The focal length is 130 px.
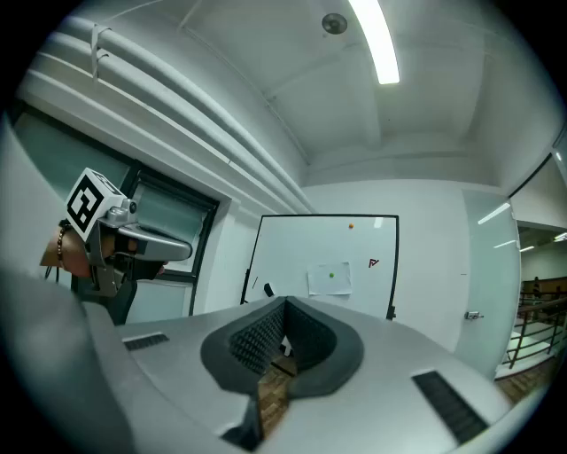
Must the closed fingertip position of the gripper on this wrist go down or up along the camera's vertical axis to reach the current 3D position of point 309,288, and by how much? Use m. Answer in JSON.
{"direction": "down", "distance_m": 0.386}

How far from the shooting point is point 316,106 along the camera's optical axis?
59.26 inches

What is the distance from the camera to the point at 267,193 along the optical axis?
5.039 feet

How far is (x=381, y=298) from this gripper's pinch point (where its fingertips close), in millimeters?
896

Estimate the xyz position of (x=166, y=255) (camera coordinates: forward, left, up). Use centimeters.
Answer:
(12.7, 13.9, -3.2)

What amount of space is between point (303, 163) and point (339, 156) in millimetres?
676

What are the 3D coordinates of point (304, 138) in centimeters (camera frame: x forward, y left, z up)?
(210.3, -34.7, 158.9)

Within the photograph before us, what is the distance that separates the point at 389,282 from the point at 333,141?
2.333 metres

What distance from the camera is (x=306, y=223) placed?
1.093 metres

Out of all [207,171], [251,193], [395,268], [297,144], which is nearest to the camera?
[395,268]

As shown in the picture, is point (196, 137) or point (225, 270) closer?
point (196, 137)

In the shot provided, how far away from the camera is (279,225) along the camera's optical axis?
1.235 m

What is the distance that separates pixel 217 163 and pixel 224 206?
1.425ft

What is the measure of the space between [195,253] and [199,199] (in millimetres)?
579

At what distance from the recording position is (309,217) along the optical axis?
43.04 inches

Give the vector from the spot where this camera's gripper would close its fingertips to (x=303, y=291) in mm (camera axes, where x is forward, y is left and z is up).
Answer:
(829, -146, -414)

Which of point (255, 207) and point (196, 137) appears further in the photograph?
point (255, 207)

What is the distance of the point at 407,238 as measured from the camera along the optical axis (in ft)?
3.924

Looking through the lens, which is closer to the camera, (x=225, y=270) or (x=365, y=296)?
(x=365, y=296)

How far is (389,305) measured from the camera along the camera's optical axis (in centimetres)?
61.8

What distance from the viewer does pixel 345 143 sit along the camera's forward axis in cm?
202.2

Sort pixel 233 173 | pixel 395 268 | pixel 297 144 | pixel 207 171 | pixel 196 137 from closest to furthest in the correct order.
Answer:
pixel 395 268 → pixel 196 137 → pixel 207 171 → pixel 233 173 → pixel 297 144

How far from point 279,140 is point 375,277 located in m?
2.032

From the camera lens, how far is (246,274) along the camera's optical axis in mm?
1269

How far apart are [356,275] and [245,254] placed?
1116mm

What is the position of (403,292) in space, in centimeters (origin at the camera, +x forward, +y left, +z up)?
(105.8, -125.7, -67.6)

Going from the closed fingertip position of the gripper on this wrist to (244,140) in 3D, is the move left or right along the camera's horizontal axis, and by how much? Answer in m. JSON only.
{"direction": "left", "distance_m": 0.267}
